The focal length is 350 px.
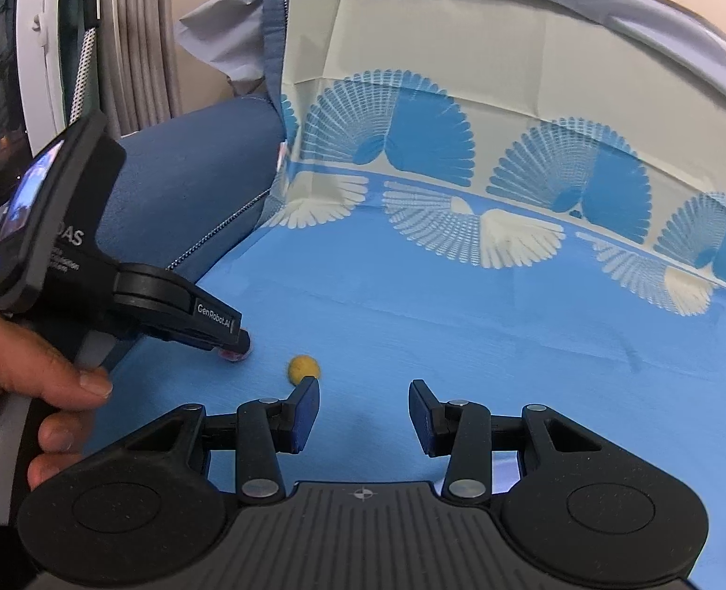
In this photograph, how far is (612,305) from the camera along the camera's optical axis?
1.121 feet

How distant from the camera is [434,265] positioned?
0.40m

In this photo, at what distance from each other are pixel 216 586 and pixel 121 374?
31.0 cm

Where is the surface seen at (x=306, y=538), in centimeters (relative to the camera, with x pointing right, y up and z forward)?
(-0.9, -3.7, 4.4)

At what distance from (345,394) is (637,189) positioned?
509 mm

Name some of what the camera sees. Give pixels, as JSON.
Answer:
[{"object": "yellow fruit", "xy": [303, 367]}]

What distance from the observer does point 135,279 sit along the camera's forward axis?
0.428 ft

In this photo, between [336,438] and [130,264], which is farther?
[336,438]

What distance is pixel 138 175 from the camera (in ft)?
0.94

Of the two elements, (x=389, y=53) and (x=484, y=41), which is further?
(x=389, y=53)

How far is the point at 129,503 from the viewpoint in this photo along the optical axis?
1.72 inches

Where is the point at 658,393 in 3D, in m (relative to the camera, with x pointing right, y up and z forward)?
(0.292, -0.095, 0.244)

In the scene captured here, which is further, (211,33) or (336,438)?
(211,33)

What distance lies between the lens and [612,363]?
279 mm

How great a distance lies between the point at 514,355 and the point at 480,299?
0.08 meters

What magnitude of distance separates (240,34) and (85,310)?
0.59 meters

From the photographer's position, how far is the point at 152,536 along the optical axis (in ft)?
0.12

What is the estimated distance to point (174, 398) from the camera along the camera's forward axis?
0.25 metres
